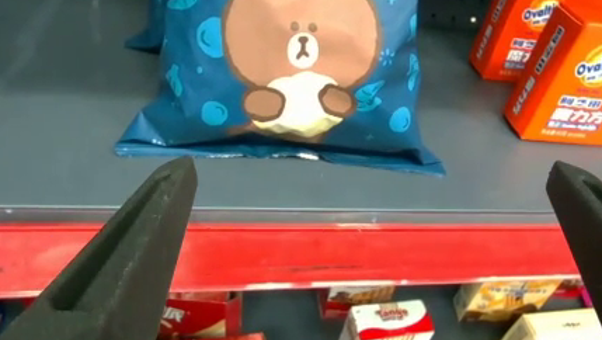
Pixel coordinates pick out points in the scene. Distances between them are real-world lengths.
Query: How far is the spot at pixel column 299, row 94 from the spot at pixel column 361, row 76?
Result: 38 millimetres.
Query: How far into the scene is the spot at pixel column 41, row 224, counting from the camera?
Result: 253 millimetres.
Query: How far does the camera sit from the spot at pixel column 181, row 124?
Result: 282 millimetres.
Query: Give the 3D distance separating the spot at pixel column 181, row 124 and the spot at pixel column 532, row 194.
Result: 245 millimetres.
